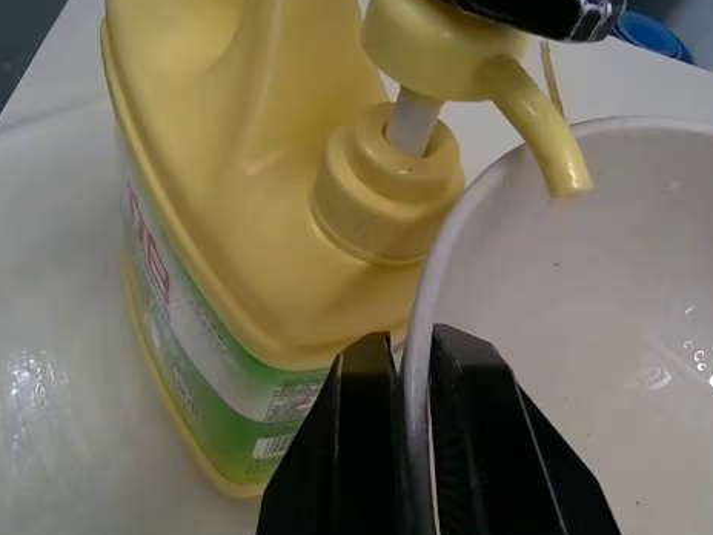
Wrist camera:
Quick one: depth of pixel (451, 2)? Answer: 85 millimetres
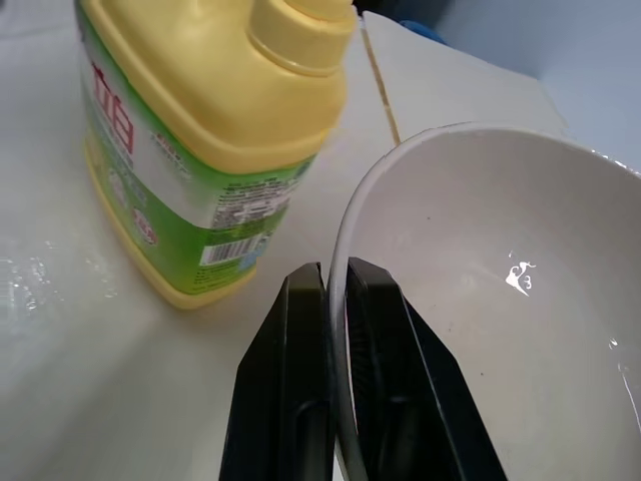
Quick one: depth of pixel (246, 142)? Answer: 116 millimetres
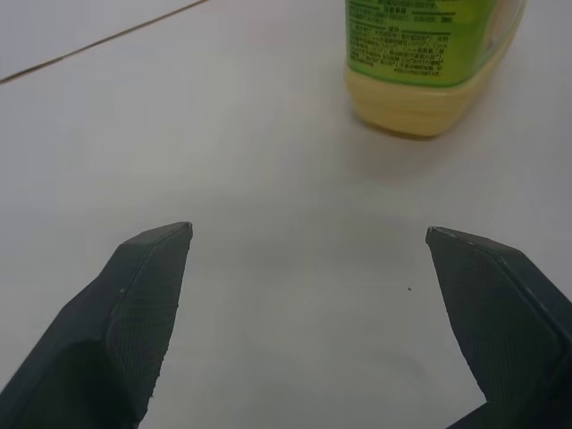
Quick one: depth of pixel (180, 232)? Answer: 92 millimetres
